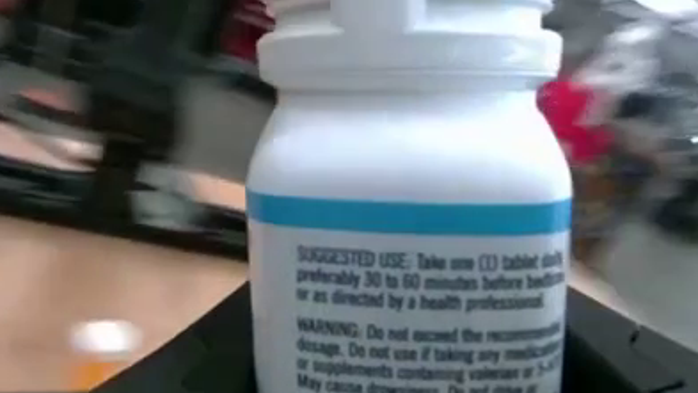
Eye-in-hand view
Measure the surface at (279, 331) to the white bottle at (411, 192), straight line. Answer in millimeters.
Roughly 22 mm.

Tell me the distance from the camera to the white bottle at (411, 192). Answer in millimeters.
Roughly 58 mm.

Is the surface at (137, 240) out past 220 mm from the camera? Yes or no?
Yes.

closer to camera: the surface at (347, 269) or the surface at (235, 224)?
The surface at (347, 269).

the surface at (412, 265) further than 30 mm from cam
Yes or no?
Yes.

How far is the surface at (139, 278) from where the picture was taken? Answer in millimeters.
Roughly 474 mm.

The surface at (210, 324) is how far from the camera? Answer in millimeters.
Roughly 74 mm.

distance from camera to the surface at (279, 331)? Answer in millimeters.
Roughly 65 mm.

